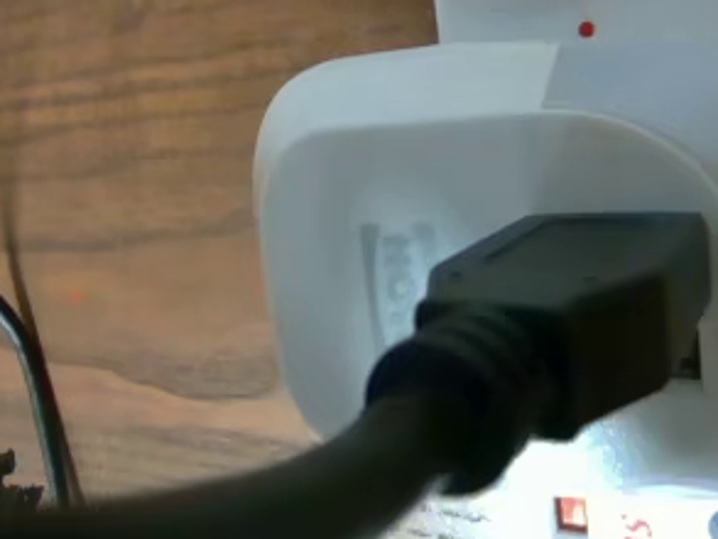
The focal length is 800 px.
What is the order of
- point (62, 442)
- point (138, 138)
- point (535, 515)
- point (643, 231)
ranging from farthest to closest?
point (62, 442)
point (138, 138)
point (535, 515)
point (643, 231)

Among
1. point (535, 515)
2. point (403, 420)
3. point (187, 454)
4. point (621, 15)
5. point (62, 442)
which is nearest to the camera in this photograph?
point (403, 420)

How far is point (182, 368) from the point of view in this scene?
0.19 meters

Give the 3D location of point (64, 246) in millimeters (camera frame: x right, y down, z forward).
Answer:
(-72, -6, 196)

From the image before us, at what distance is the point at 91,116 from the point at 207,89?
35 mm

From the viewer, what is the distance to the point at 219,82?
6.28 inches

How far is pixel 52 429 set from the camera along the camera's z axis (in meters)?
0.22

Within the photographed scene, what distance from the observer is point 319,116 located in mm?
84

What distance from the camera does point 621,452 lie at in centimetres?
7.6

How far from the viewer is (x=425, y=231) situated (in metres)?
0.08

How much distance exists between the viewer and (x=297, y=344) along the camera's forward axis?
0.09 m

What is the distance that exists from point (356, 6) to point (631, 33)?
0.06 meters

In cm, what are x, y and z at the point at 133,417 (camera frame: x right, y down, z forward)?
(-5.5, 3.6, 20.1)

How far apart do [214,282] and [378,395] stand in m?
0.14

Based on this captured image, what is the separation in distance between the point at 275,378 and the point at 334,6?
7.9cm

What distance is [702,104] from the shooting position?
0.07m

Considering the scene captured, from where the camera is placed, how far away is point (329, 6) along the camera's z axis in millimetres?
142

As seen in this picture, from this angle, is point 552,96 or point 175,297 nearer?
point 552,96

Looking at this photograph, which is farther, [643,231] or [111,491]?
[111,491]

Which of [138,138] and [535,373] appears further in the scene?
[138,138]

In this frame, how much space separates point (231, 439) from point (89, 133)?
77 mm

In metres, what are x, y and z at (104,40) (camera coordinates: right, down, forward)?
(-0.056, -0.050, 0.172)

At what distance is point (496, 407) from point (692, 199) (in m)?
0.04
